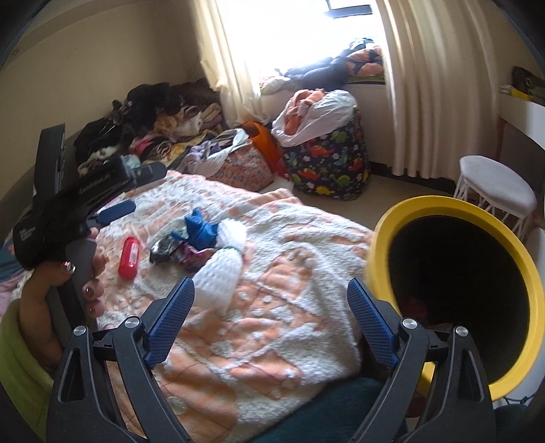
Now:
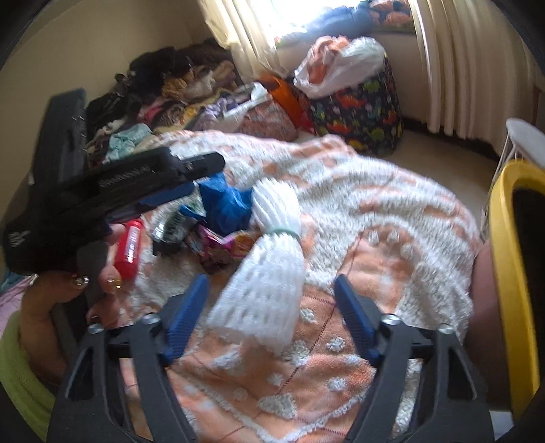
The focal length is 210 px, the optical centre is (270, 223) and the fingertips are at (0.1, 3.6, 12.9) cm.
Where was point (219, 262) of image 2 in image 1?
[196, 267]
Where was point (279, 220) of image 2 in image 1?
[229, 242]
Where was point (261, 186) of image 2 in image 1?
[224, 222]
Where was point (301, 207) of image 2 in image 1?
[249, 237]
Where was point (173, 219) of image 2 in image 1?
[165, 240]
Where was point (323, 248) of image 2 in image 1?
[257, 260]
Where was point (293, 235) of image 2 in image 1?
[237, 250]
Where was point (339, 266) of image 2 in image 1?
[265, 270]
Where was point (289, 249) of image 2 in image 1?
[232, 256]
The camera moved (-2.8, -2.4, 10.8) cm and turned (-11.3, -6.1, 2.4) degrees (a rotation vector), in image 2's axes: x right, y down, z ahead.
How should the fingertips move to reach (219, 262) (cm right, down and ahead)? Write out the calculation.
In image 1: (196, 267)
Lens distortion: too large to triangulate
Estimated depth ≈ 16.4 cm
Right of the camera ≈ -4.2 cm
Down from the camera ≈ 3.2 cm
Offset = (right, down, depth) - fingertips = (-4.2, 3.2, 16.4) - (0.1, 3.6, 12.9) = (-4.3, -0.4, 3.5) cm
Would closing now pinch that exact spot? no
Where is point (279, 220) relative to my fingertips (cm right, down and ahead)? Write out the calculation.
In image 1: (229, 242)
Lens distortion: small
With the camera's turn undone = (229, 242) rotated by (11.3, 6.1, -2.4) degrees = (252, 202)
Disparity in x = 252 - 279 = -27 px
Pixels from centre = 252 - 270 = -18 px
Depth = (focal length · move right - pixels from centre · move ahead) / disparity = (210 · (-2.8) - (-18) · 10.8) / (-27) = (-588 - (-194.4)) / (-27) = -393.6 / (-27) = 14.6 cm
Right of the camera = (x - centre x) · depth / focal length = (279 - 270) · 14.6 / 210 = 0.6 cm
Down from the camera = (y - centre y) · depth / focal length = (220 - 223) · 14.6 / 210 = -0.2 cm
Offset = (right, down, depth) - fingertips = (0.6, -0.2, 14.6) - (0.1, 3.6, 12.9) = (0.5, -3.8, 1.7) cm
Would closing now pinch that exact spot? no
